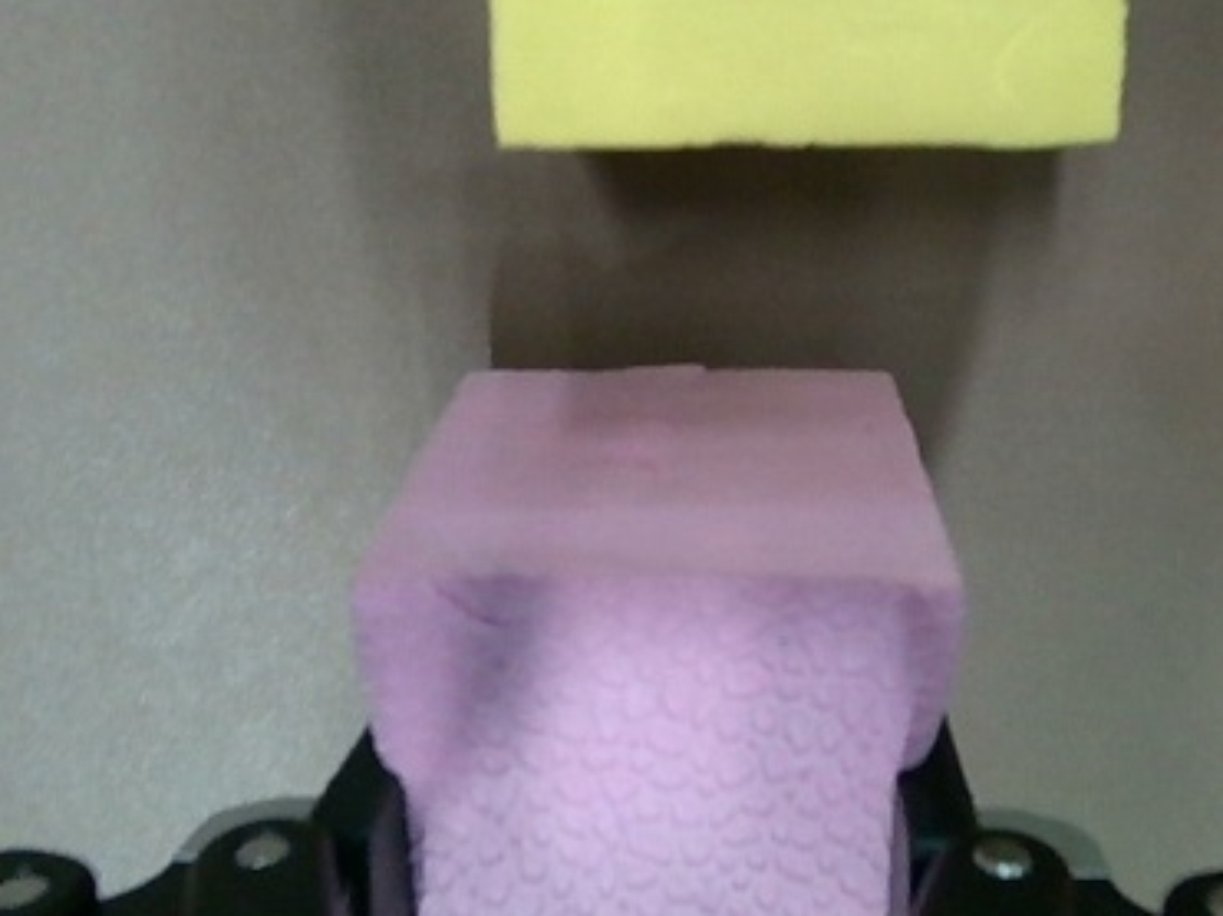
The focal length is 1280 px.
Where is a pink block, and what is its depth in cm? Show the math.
Position in the image: (657, 598)
Endpoints: (375, 718), (942, 709)
Size in pixels = sqrt((942 - 375)**2 + (718 - 709)**2) = 567 px
Actual size ~ 5.7 cm
Depth = focal length * actual size / size in pixels = 1280 * 5.7 / 567 = 12.9 cm
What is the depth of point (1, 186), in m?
0.17
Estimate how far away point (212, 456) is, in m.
0.19
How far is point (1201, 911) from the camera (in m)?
0.11
